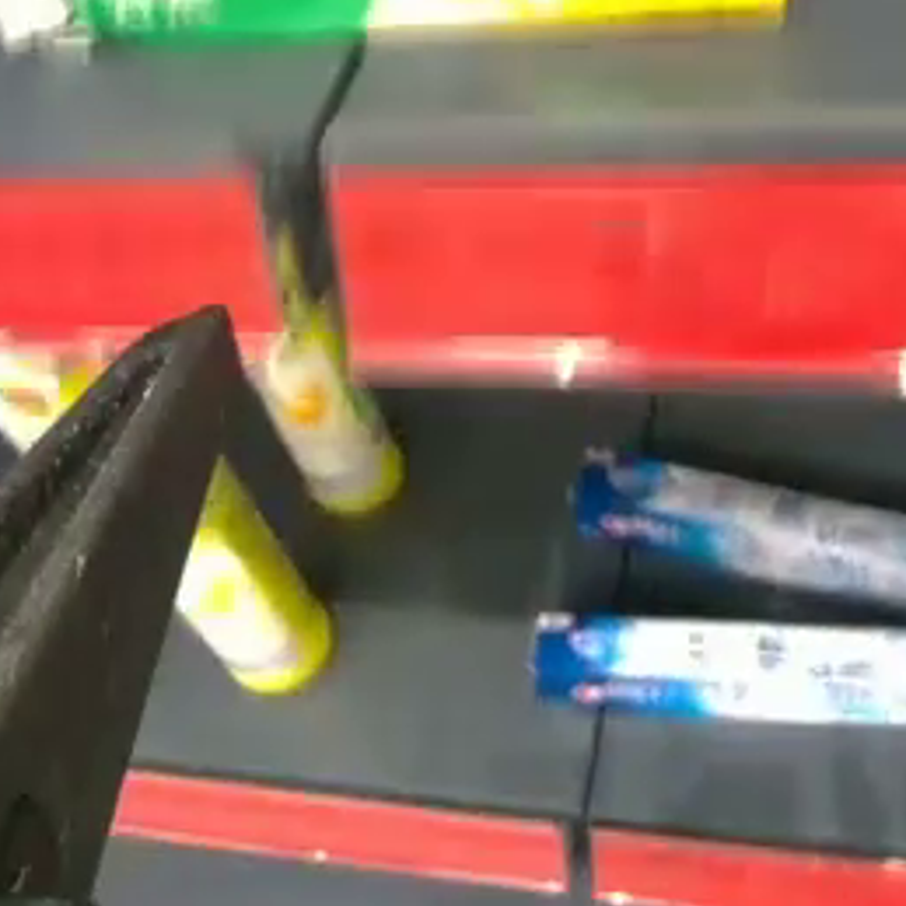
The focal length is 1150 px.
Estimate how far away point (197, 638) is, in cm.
70.0
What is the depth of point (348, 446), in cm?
69.9
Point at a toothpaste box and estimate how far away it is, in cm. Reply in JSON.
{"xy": [725, 669], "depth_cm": 59.9}
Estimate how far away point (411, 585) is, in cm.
69.4
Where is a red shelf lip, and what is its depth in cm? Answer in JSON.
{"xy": [897, 904], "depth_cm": 56.5}
